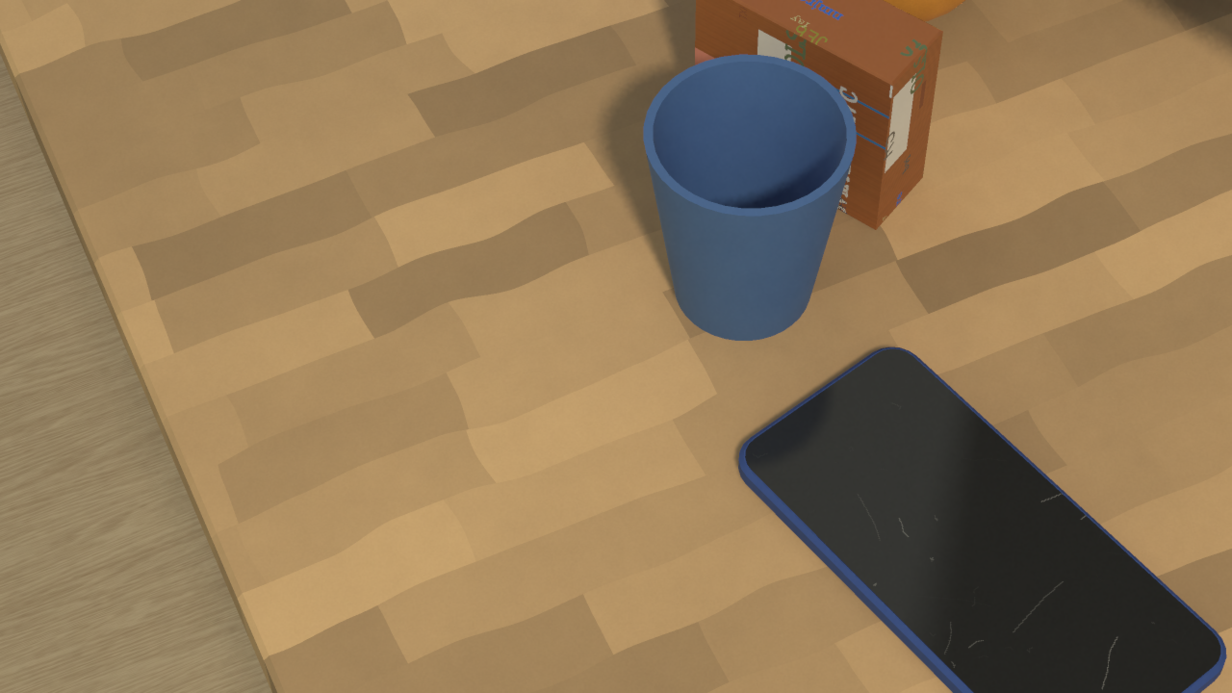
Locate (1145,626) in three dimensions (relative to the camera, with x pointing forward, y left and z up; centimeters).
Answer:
(71.9, -16.2, -8.5)

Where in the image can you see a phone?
(969, 543)

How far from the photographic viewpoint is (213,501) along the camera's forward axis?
2.495 ft

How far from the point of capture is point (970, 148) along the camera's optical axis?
84.2cm

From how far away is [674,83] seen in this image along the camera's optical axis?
0.76 metres

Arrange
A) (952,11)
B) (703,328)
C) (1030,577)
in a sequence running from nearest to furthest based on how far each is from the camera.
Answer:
(1030,577)
(703,328)
(952,11)

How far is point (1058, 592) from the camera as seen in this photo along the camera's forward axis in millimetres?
727

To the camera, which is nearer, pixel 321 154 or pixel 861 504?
pixel 861 504

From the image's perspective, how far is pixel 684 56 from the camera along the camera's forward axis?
2.857ft

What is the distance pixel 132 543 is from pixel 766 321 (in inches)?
44.76

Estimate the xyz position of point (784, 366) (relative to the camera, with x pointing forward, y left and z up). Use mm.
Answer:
(788, -56, -7)

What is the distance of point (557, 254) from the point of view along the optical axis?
2.682 ft

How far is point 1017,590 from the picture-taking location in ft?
2.39

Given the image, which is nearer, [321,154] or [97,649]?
[321,154]

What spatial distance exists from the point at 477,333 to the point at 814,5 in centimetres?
15.7

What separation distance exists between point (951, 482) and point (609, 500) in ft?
0.36

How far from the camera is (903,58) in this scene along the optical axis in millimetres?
766

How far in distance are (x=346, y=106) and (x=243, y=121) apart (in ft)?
0.12
